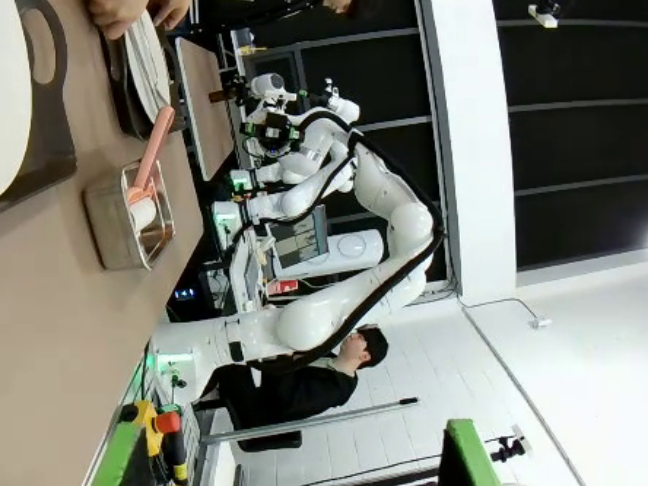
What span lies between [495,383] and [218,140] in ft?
8.93

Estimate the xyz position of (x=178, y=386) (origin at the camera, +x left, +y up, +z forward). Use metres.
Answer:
(0.324, -0.318, 1.124)

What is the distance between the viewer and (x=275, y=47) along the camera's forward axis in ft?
15.59

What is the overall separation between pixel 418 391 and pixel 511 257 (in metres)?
1.89

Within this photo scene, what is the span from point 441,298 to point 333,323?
14.497 ft

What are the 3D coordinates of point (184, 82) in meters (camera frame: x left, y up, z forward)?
(0.548, 0.650, 2.012)

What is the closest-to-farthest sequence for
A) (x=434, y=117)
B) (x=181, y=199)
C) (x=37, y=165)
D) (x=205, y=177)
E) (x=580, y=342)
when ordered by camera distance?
(x=37, y=165), (x=181, y=199), (x=205, y=177), (x=580, y=342), (x=434, y=117)

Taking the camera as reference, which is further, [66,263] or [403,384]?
[403,384]

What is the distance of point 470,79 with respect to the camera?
4.60 m

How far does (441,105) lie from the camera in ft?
15.53

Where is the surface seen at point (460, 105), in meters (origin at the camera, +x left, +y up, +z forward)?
(-1.254, 1.264, 4.661)

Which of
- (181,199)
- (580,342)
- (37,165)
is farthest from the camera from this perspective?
(580,342)

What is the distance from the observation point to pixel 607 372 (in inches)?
138.81

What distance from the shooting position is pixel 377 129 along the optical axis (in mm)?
4988

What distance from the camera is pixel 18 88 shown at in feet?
1.31

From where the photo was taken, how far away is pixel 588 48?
456.8cm

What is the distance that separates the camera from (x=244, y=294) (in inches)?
96.59

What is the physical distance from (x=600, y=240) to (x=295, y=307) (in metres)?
5.01

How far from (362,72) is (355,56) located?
16.8 centimetres

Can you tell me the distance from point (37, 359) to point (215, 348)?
2.377 feet

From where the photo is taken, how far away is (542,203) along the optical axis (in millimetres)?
5007

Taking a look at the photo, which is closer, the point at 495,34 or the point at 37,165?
the point at 37,165
